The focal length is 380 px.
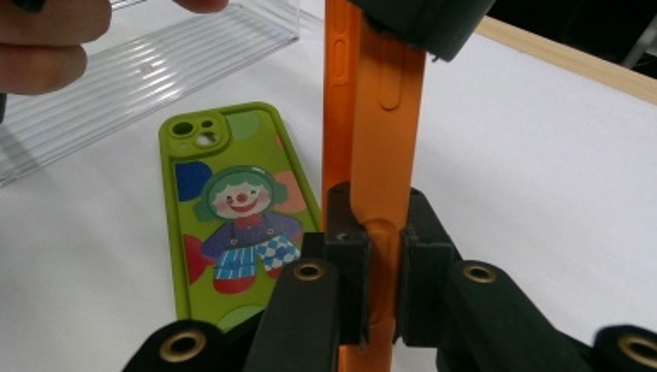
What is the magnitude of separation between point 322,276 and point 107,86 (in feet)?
0.92

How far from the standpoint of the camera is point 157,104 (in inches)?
10.52

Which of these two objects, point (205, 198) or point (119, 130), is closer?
point (205, 198)

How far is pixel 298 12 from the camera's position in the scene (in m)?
0.36

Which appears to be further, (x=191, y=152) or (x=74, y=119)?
(x=74, y=119)

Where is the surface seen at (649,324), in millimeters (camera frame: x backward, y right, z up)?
(-174, 153, -66)

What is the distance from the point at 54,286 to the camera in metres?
0.18

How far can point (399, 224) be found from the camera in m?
0.08

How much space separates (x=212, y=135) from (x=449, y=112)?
0.17 m

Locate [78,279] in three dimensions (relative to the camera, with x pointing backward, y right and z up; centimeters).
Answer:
(-17.9, -11.9, -4.5)

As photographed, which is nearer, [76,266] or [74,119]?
[76,266]

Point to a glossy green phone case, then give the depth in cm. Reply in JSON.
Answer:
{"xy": [229, 217], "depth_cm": 19.2}

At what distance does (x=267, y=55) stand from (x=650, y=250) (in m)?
0.29

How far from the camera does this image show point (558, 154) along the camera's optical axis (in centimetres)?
25.2

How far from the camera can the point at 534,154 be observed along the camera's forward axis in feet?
0.82

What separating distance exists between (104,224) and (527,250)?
8.93 inches

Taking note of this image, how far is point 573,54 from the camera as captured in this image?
390 mm

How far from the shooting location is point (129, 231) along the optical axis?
0.20 metres
